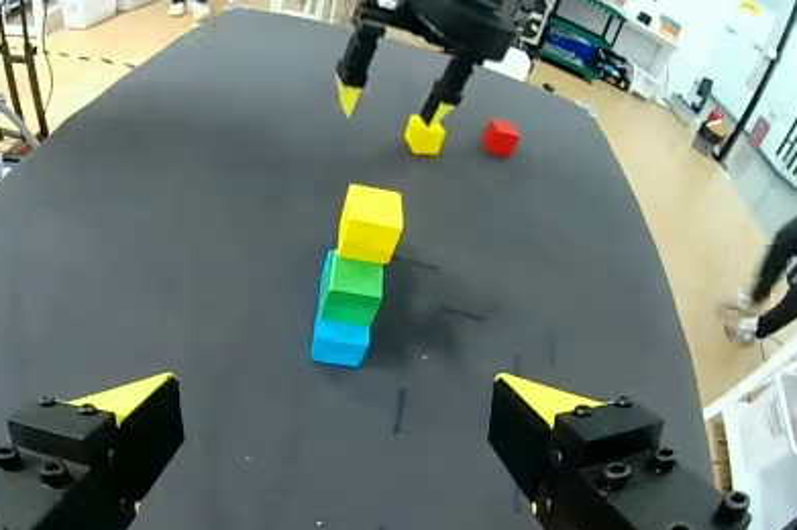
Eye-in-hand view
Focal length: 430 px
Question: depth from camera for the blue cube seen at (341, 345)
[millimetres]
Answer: ~245 millimeters

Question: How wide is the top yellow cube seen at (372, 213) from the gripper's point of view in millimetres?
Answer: ~33 millimeters

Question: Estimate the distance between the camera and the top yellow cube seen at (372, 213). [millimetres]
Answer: ~231 millimeters

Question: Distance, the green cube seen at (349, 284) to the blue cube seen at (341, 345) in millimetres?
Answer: ~40 millimeters

